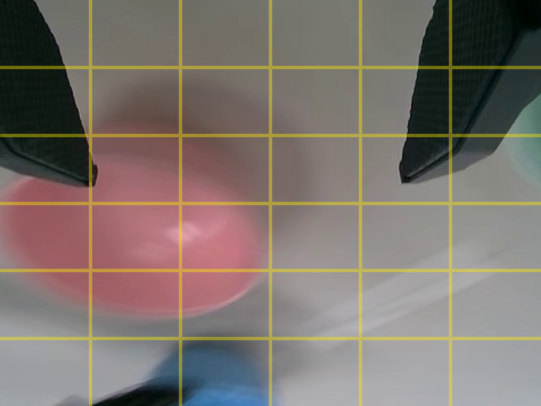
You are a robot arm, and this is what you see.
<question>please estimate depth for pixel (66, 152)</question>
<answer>about 92 millimetres</answer>
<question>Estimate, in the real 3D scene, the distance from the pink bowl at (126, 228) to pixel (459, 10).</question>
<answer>about 260 millimetres</answer>
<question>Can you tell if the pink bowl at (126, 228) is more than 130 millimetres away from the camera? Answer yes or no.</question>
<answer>yes</answer>
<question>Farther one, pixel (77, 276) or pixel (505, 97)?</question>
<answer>pixel (77, 276)</answer>
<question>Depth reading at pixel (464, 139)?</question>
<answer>about 72 millimetres</answer>
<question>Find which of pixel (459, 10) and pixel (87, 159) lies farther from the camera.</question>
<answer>pixel (87, 159)</answer>
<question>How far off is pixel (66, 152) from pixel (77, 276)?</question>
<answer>about 199 millimetres</answer>
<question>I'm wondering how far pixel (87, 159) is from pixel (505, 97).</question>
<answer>about 84 millimetres</answer>
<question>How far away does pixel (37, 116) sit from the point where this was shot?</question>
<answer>about 82 millimetres</answer>
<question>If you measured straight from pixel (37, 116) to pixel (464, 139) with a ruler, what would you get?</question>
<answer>about 74 millimetres</answer>
